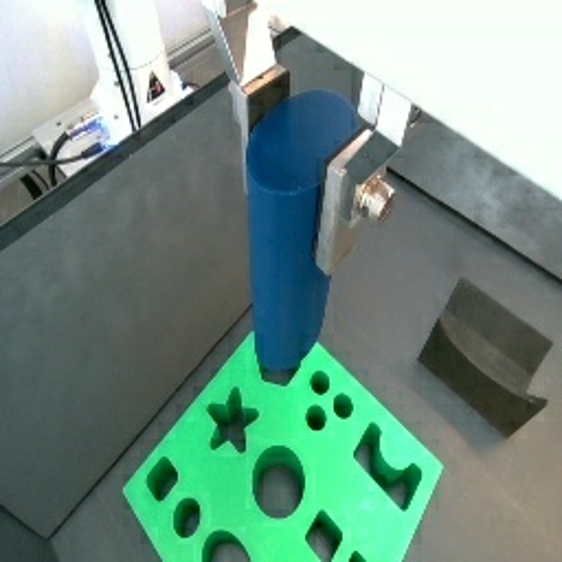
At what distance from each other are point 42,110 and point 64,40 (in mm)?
117

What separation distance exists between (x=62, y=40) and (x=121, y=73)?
0.296 meters

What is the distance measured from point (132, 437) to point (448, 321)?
1.403 ft

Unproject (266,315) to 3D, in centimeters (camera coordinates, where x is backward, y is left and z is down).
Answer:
(-16.1, 0.4, 1.1)

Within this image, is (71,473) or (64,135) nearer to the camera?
(71,473)

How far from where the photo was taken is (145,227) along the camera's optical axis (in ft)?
1.349

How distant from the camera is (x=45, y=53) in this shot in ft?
2.217

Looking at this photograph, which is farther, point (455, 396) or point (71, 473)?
point (455, 396)

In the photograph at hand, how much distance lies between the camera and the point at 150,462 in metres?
0.351

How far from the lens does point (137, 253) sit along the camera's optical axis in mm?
406

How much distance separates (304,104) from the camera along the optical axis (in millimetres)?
144

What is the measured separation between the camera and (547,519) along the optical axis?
0.365 meters

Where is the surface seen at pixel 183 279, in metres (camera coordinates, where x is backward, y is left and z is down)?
(-0.437, 0.116, -0.003)

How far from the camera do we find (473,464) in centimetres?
39.2

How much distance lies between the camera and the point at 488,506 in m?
0.372

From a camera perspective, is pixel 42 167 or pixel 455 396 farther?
pixel 42 167

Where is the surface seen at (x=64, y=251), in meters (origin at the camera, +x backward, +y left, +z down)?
(-0.365, 0.224, -0.026)

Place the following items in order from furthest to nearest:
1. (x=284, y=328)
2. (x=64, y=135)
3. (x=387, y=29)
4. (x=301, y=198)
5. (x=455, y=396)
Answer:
(x=64, y=135) > (x=455, y=396) > (x=284, y=328) > (x=301, y=198) > (x=387, y=29)

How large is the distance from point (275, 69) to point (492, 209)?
1.743 feet

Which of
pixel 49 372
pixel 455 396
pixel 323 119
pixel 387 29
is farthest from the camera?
pixel 455 396

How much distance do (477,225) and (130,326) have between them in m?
0.532

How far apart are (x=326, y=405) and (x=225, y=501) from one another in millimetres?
128

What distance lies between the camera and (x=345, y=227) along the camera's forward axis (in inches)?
4.70
